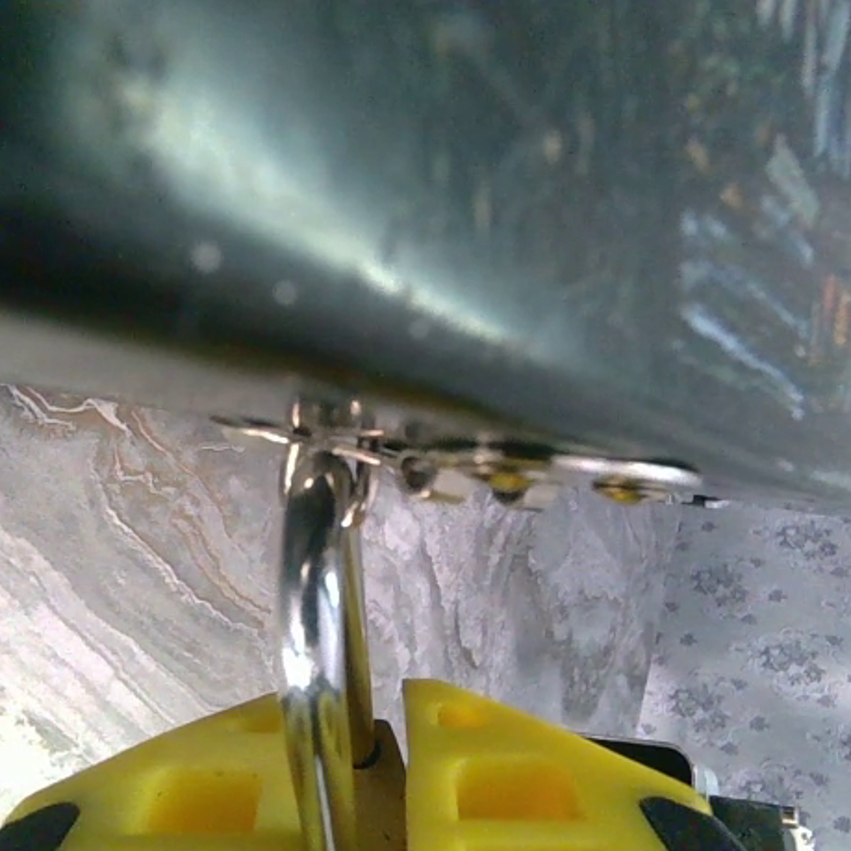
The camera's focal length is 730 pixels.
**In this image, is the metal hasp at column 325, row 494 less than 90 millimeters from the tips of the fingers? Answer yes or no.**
Yes

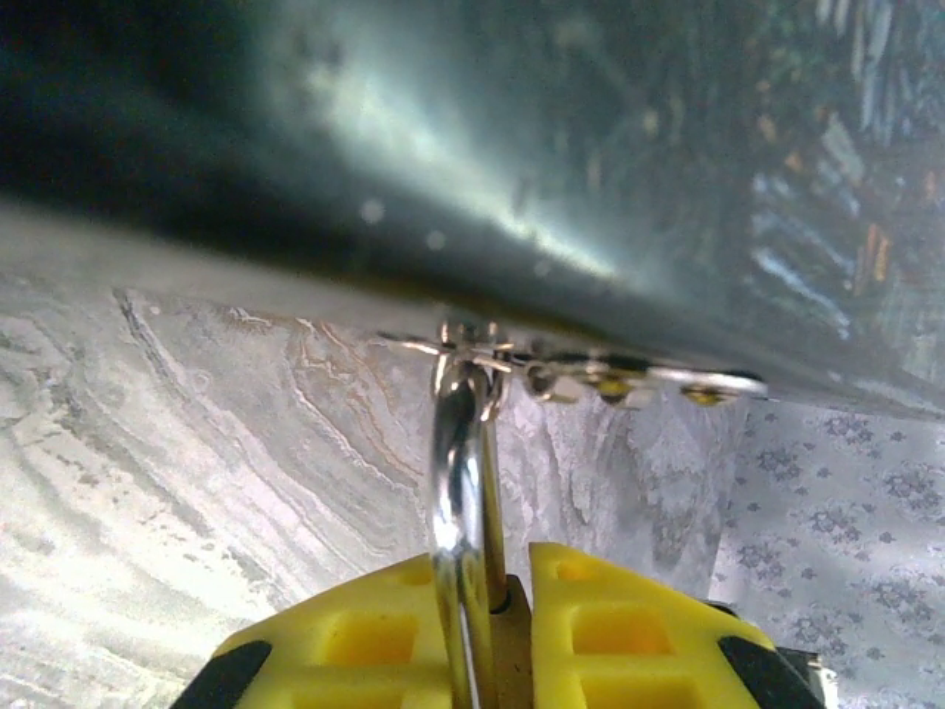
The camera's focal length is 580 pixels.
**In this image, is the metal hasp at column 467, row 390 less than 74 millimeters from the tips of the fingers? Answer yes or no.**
Yes

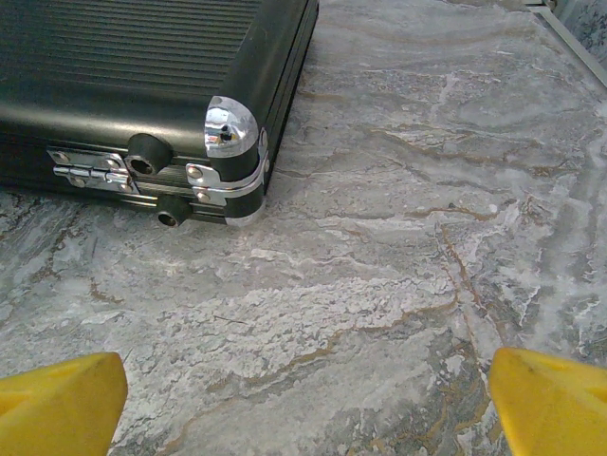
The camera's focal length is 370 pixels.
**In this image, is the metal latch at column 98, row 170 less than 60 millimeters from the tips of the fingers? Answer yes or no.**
No

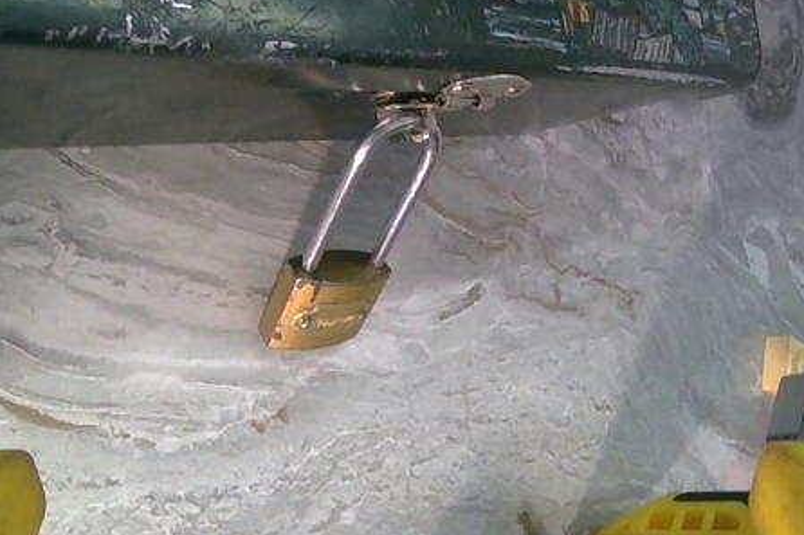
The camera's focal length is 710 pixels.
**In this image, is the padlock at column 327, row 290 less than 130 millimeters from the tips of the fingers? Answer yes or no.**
Yes

